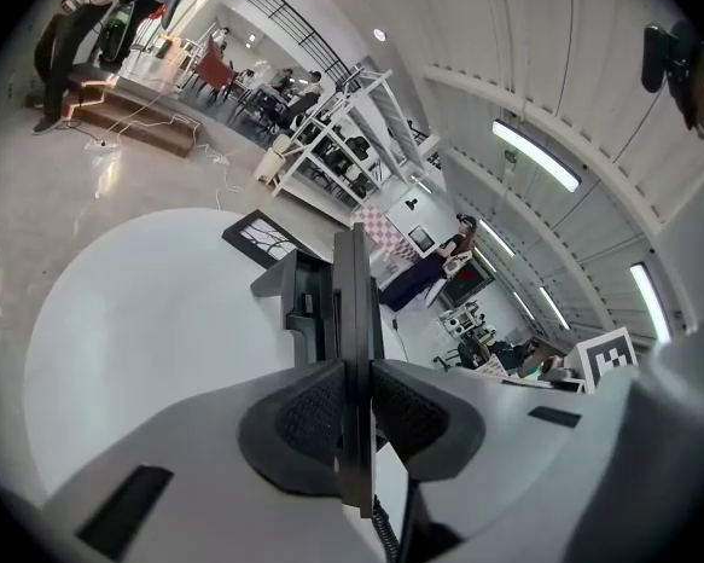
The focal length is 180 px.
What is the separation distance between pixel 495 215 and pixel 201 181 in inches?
211.93

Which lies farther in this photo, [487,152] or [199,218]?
[487,152]

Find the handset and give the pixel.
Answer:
[353,295]

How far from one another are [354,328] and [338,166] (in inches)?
131.25

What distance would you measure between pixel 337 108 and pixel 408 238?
5.548 feet

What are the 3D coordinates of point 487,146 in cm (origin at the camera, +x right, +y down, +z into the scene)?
(223.3, -221.3, 215.4)

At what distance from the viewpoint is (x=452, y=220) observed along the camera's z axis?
14.356 feet

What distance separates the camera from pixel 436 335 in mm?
3421

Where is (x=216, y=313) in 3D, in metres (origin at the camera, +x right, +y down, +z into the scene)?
(-0.131, 0.032, 0.154)

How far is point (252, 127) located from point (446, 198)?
4.77 metres

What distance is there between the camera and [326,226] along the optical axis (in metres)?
2.64

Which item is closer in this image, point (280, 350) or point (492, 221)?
point (280, 350)

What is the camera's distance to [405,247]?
1883 mm

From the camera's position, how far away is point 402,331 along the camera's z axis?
2328 mm

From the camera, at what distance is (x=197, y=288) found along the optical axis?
0.494 feet

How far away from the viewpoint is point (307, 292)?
0.506ft

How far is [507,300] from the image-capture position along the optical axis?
4270 millimetres
